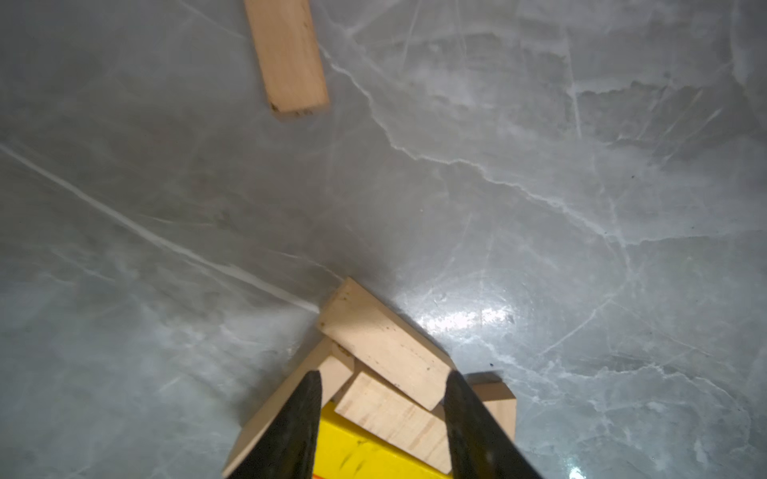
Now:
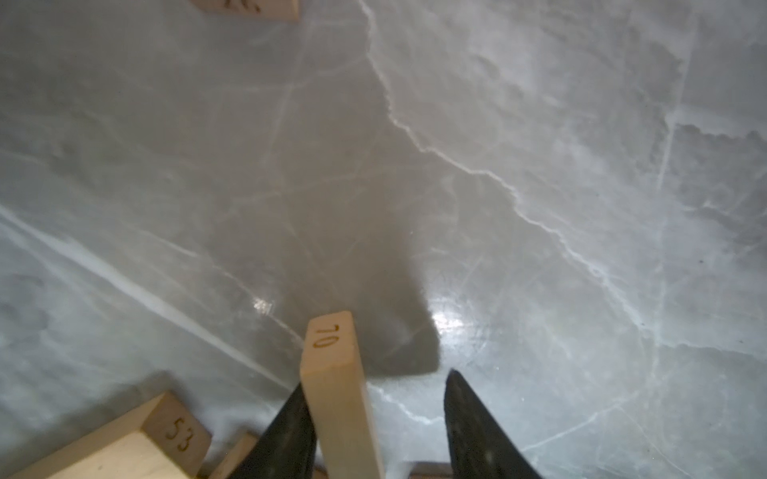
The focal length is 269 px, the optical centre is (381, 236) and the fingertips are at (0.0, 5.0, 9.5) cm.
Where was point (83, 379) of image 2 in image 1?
[245, 352]
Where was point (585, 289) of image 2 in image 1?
[551, 217]
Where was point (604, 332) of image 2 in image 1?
[577, 245]
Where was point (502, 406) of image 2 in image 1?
[518, 318]
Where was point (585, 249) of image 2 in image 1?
[541, 190]
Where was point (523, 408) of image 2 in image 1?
[534, 316]
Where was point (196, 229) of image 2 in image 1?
[296, 241]
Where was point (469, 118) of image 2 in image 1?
[439, 131]
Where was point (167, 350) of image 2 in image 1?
[290, 322]
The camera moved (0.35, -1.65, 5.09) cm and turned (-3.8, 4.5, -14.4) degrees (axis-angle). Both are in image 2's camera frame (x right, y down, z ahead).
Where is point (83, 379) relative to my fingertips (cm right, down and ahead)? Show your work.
In image 1: (245, 352)
Lens distortion: small
Corrected for the turn = (245, 352) rotated by (3.8, -4.5, 14.4) degrees = (197, 296)
Parallax in x = 197 - 83 = 114 px
Pixels from centre = 197 - 381 = -184 px
Depth = (focal length × move right - pixels from centre × move ahead) / parallax = (269 × 0.35 - (-184) × 5.09) / 114 = (94.15 - (-936.56)) / 114 = 1030.71 / 114 = 9.0 cm
Right of the camera ≈ -10.1 cm
Down from the camera ≈ 4.5 cm
Offset = (right, down, depth) - fingertips = (-10.1, 4.5, 9.0) - (0.0, 5.0, 9.5) = (-10.1, -0.5, -0.5) cm
Is that point where the fingertips would close? no
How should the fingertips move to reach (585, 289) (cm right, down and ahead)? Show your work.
In image 1: (551, 217)
Lens distortion: small
Corrected for the turn = (551, 217) rotated by (3.8, -4.5, 14.4) degrees = (525, 239)
Parallax in x = 525 - 585 = -60 px
Pixels from centre = 525 - 381 = 144 px
Depth = (focal length × move right - pixels from centre × move ahead) / parallax = (269 × 0.35 - 144 × 5.09) / (-60) = (94.15 - 732.96) / (-60) = -638.81 / (-60) = 10.6 cm
Right of the camera = (x - centre x) × depth / focal length = (585 - 381) × 10.6 / 269 = 8.0 cm
Down from the camera = (y - centre y) × depth / focal length = (289 - 236) × 10.6 / 269 = 2.1 cm
Offset = (right, down, depth) - fingertips = (8.0, 2.1, 10.6) - (0.0, 5.0, 9.5) = (8.0, -2.9, 1.1) cm
Is that point where the fingertips would close? no
